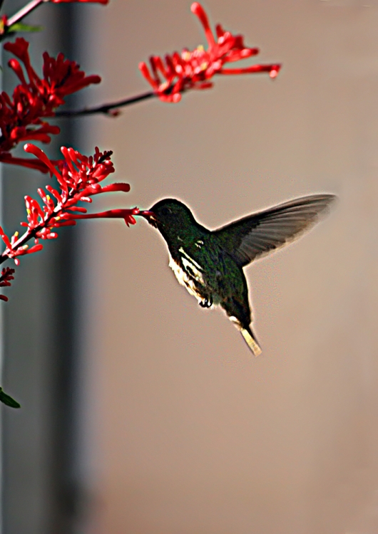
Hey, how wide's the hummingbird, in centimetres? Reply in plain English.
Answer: Close to 8.1 cm.
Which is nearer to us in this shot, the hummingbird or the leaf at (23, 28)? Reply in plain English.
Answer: The leaf is closest.
